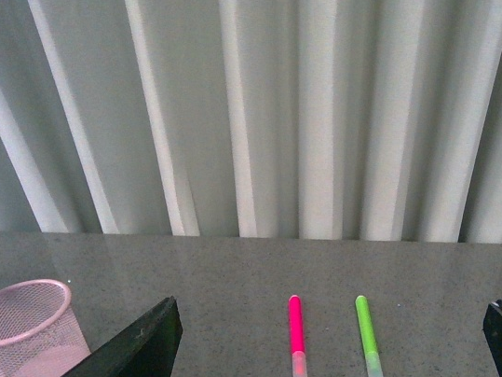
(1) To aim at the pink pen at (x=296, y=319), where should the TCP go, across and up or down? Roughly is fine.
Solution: 0 inches to the left / 10 inches down
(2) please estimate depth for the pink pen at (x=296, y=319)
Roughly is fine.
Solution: 18 inches
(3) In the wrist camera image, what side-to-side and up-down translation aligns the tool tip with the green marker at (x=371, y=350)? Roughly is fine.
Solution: 3 inches to the right / 10 inches down
